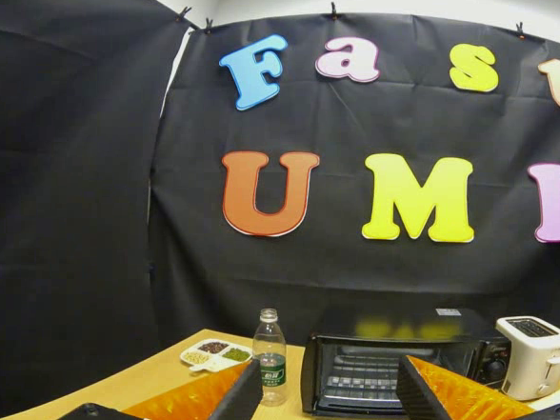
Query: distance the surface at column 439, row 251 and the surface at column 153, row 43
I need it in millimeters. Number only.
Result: 1230
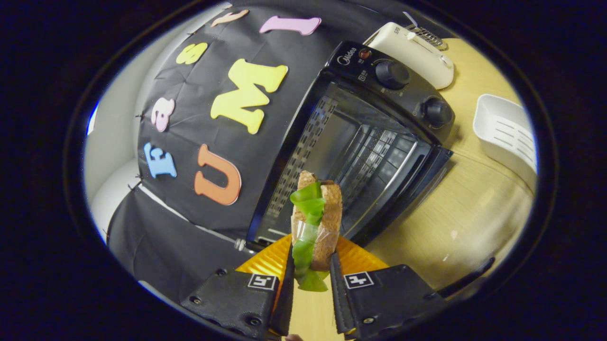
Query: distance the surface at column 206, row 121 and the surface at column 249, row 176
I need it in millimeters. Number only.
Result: 380
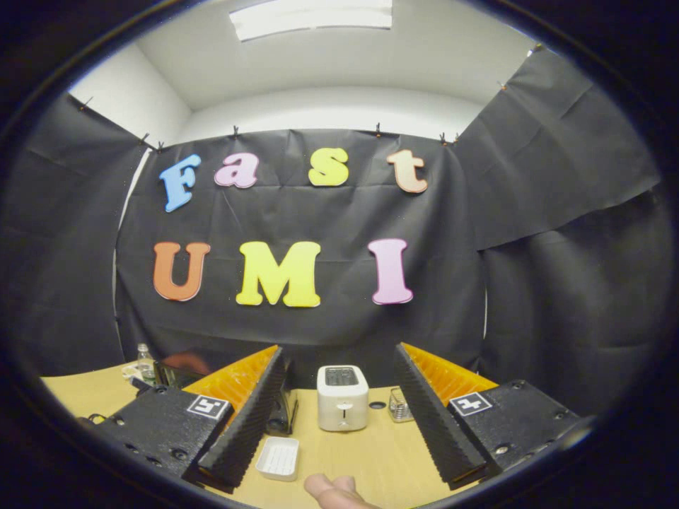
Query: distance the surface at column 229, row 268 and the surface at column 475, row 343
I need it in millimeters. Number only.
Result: 1183
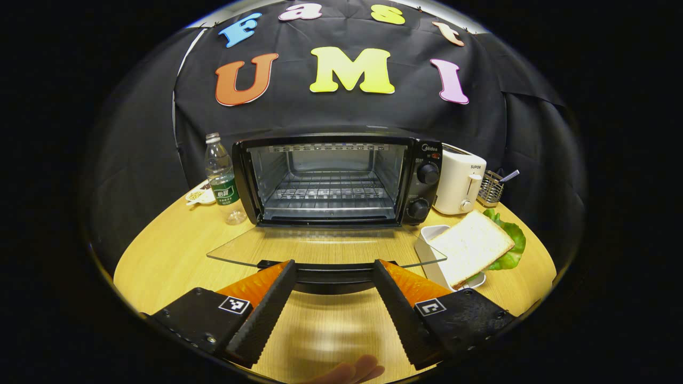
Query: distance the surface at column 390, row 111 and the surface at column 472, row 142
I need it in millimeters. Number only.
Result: 429
